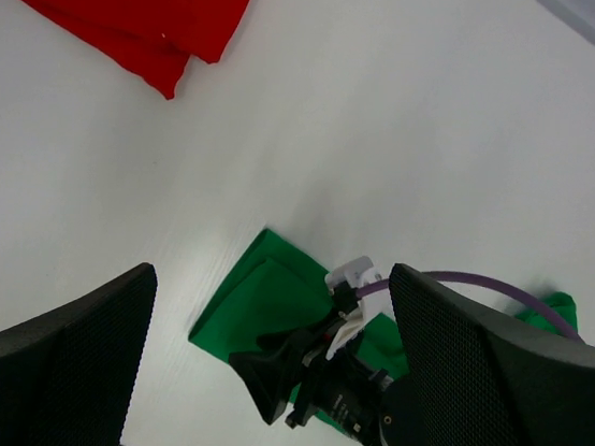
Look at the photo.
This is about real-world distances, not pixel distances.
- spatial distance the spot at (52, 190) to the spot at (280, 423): 36.1 cm
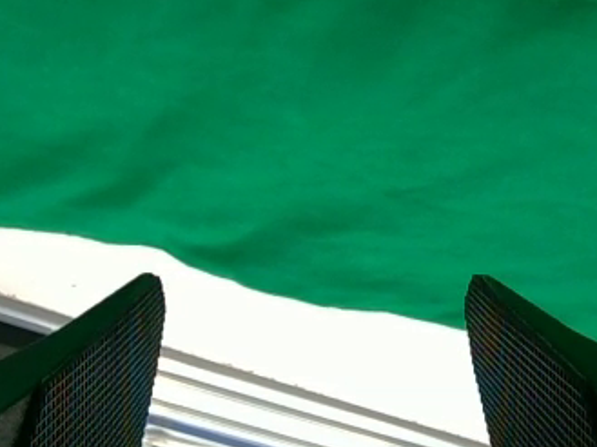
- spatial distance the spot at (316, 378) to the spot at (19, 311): 13.0 cm
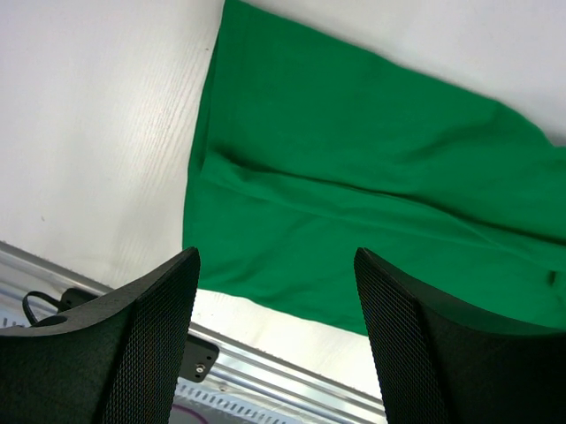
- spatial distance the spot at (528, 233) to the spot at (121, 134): 40.1 cm
